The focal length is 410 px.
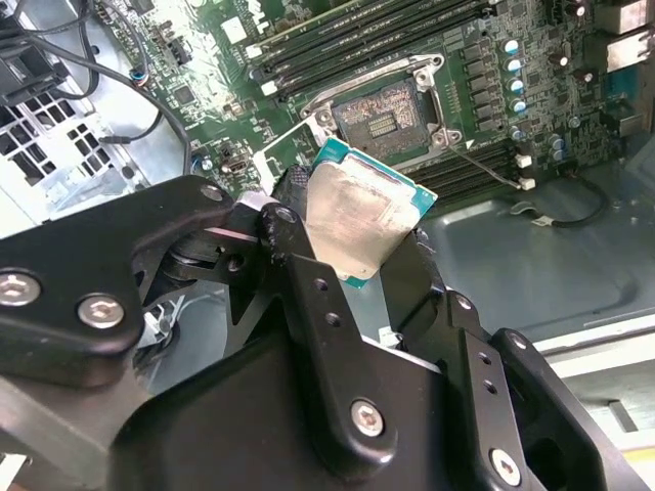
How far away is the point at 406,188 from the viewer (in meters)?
0.140

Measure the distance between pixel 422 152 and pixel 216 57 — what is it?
0.159 metres

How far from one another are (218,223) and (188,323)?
287mm

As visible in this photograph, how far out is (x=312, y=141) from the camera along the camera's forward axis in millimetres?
301

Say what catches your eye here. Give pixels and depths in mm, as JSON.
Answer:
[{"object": "pale plate", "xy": [360, 209], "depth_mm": 143}]

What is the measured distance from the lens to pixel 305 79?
10.76 inches

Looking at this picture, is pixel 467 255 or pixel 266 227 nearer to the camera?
pixel 266 227

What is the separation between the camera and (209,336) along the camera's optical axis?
1.104 ft

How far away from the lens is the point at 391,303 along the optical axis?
0.141 metres

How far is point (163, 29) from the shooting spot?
0.846 feet

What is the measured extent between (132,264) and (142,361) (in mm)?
282

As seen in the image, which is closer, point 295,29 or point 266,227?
point 266,227

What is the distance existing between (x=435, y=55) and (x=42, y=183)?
0.863 ft

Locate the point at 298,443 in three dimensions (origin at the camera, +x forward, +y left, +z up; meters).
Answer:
(0.061, 0.004, -0.030)

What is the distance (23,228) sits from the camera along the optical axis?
0.826 ft

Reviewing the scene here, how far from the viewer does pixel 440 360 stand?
98 mm

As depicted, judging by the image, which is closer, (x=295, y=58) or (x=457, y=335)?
(x=457, y=335)

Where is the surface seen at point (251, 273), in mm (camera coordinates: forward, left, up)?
(110, 20, -8)
